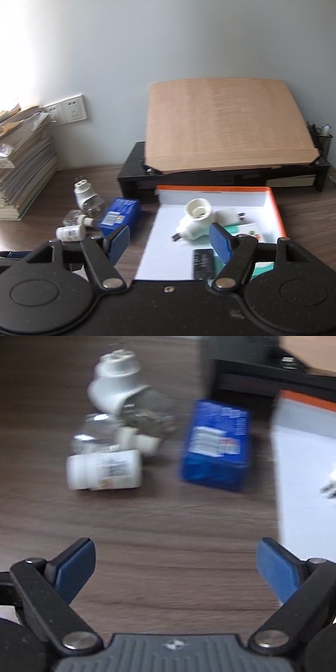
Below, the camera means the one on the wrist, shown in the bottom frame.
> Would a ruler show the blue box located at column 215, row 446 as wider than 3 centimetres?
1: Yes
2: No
1: Yes
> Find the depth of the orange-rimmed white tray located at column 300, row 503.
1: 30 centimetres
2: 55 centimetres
1: 30 centimetres
